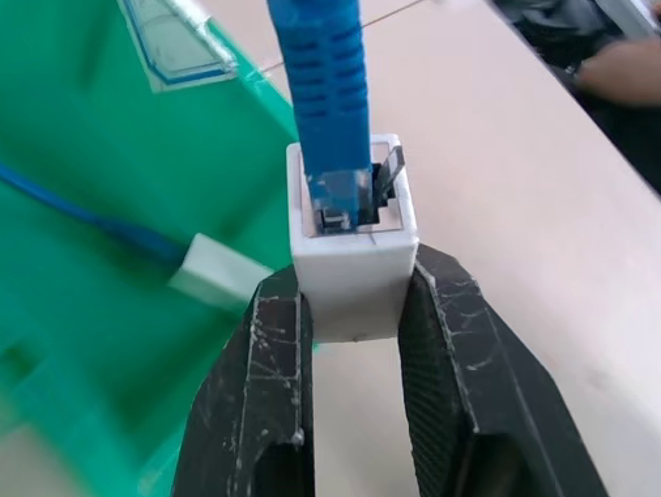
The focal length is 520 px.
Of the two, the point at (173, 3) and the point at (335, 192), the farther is the point at (173, 3).
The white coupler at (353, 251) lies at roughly 3 inches from the camera.
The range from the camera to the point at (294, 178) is 3 inches.
